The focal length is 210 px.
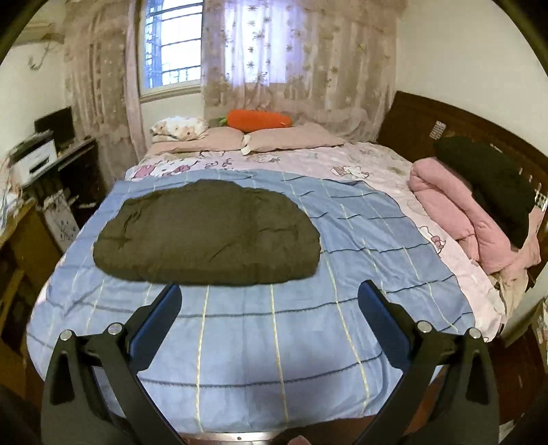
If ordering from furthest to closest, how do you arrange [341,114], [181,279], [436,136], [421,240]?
[341,114]
[436,136]
[421,240]
[181,279]

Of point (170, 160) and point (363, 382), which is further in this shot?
point (170, 160)

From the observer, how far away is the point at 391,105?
1.496 metres

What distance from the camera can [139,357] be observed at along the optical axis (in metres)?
0.058

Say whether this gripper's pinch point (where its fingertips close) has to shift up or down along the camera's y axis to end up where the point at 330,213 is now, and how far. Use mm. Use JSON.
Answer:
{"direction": "up", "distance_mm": 72}

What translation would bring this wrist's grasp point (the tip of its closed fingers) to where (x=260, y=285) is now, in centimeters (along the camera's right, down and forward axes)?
(-2.6, 11.4, 36.7)

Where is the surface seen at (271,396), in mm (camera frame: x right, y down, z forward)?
(1, 303, 278)

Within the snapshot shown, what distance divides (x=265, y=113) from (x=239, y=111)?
0.199m

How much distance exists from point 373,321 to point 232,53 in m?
1.721

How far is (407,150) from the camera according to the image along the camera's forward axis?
1.363m

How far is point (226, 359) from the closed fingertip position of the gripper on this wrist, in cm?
31.7

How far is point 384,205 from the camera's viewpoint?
780 millimetres

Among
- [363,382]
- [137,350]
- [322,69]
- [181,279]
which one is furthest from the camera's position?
[322,69]

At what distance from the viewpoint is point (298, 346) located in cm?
36.6

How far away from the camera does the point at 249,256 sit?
45.4cm

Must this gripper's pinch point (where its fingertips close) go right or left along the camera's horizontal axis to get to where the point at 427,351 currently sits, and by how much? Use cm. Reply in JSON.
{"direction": "right", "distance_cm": 5.4}

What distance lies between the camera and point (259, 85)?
1.357 metres

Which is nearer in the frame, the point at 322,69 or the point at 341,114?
the point at 322,69

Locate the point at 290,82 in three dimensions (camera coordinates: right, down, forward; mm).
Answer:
(152, -1089, 1365)

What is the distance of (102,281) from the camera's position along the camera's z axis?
0.434 m

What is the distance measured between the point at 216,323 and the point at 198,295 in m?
0.088

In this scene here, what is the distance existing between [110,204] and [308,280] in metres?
0.897

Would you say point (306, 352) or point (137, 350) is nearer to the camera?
point (137, 350)

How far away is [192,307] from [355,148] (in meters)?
1.476

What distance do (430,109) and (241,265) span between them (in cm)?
170.1

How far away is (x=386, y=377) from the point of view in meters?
0.282

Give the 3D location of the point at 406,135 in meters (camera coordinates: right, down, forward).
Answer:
(1.109, -0.720, 1.353)
